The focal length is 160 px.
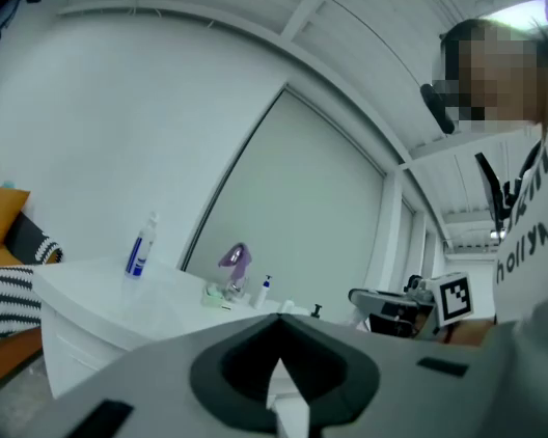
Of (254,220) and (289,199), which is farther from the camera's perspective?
(289,199)

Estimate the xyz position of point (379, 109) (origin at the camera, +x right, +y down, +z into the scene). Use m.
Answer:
(1.090, -1.192, 1.311)

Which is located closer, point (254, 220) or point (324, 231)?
point (254, 220)

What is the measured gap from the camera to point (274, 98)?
1185mm

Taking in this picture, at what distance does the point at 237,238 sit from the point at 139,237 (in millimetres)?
553

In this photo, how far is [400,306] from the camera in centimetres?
16.9

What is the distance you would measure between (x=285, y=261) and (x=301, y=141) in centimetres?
96.3

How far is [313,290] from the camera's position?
111.4 cm

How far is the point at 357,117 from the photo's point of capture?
136.5 centimetres

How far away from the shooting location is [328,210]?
1.25 meters

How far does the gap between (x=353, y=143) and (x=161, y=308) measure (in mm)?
1961

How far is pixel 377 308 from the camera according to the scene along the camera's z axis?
0.618ft

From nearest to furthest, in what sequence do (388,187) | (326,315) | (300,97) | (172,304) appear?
(172,304)
(326,315)
(300,97)
(388,187)

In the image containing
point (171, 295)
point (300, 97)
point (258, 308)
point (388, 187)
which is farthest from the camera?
point (388, 187)

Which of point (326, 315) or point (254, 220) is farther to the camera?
point (326, 315)

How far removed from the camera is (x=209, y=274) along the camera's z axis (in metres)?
0.84

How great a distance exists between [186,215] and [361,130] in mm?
1730

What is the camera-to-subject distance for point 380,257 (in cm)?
134.6

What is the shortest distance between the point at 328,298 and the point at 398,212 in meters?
1.26

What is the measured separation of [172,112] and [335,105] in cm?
135.4

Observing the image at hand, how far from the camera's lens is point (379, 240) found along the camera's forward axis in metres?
1.44

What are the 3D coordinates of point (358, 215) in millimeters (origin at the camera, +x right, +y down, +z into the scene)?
(820, -48, 1413)

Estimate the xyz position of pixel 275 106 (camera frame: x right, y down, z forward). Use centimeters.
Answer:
(0.8, -95.5, 119.5)
